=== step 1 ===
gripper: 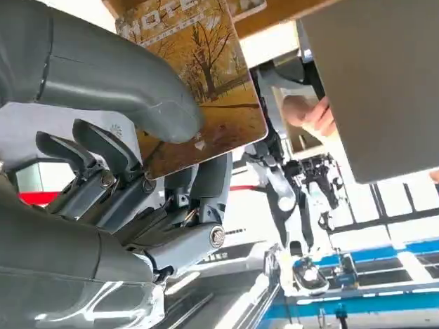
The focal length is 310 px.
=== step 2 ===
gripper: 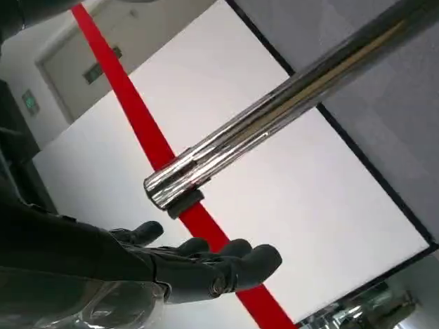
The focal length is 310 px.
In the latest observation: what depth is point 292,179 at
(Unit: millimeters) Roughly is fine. 3136 mm.
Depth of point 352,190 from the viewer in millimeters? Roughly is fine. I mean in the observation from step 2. 2986 mm.
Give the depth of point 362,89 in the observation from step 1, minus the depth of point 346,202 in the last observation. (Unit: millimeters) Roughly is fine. -2722 mm.
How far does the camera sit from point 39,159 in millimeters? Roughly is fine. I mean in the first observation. 3222 mm.
